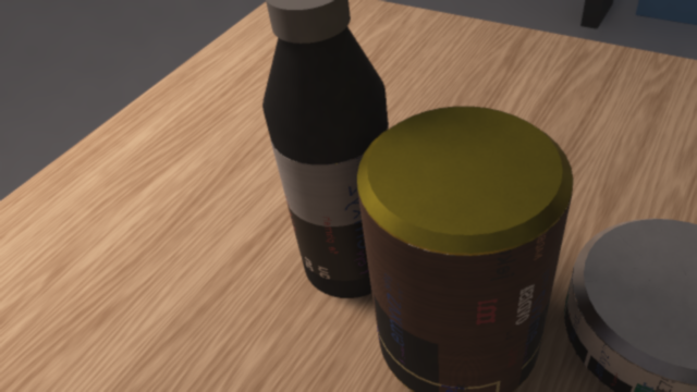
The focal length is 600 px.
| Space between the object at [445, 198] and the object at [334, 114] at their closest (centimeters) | 0.9 |
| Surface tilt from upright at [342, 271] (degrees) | 0 |
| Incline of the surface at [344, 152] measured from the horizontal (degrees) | 90 |
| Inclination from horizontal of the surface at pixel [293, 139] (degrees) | 90 |
